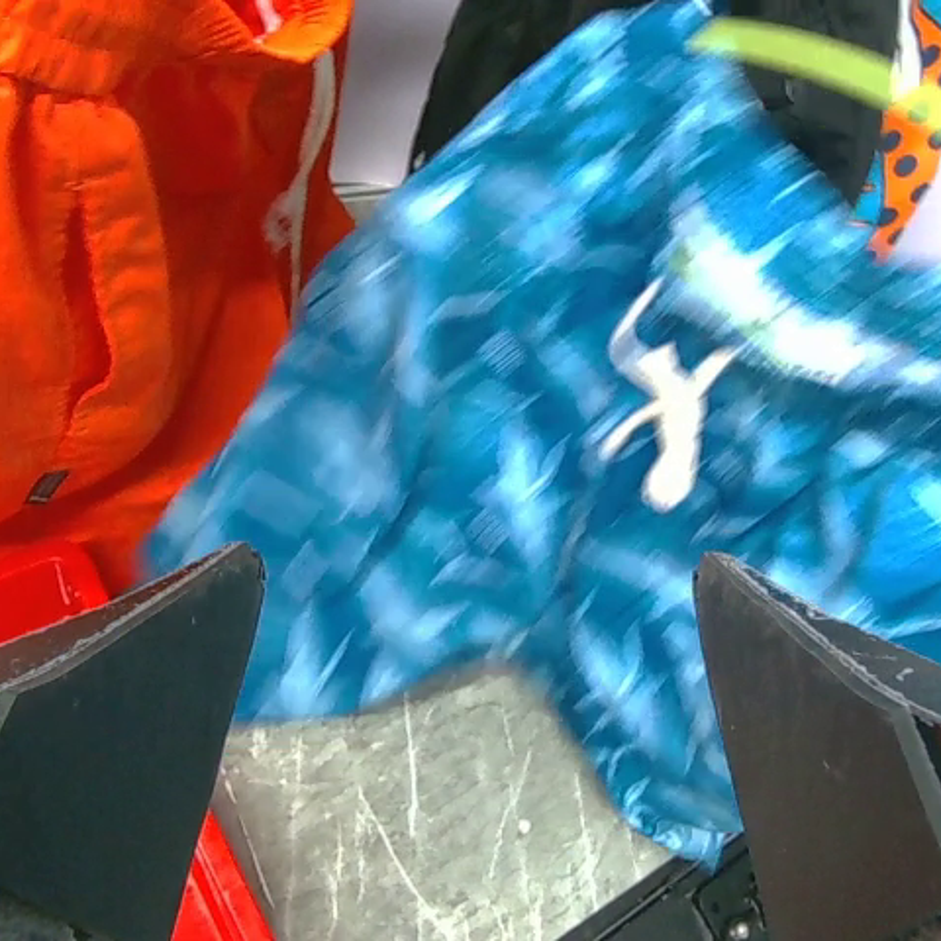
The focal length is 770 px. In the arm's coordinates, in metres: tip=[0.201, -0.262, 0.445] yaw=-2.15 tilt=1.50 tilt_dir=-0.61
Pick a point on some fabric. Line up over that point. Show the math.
Fabric: at (130, 151)
Where the gripper would land: (254, 872)
Error right in the image ≈ -0.112 m
Error up in the image ≈ 0.169 m
Image right, in the arm's axes = (cos(yaw), sin(yaw)) = (cos(-2.15), sin(-2.15)) = (-0.547, -0.837)
Image up, in the arm's axes = (-sin(yaw), cos(yaw)) = (0.837, -0.547)
Move = error right · image right + error up · image up = -0.112 · (-0.547, -0.837) + 0.169 · (0.837, -0.547) = (0.203, 0.001) m
Target = tip + move = (0.201, -0.262) + (0.203, 0.001) = (0.404, -0.261) m
Distance to move = √(0.203² + 0.001²) = 0.203 m
Lined up to begin with (within 0.02 m)? 0.203 ≥ 0.02, so no
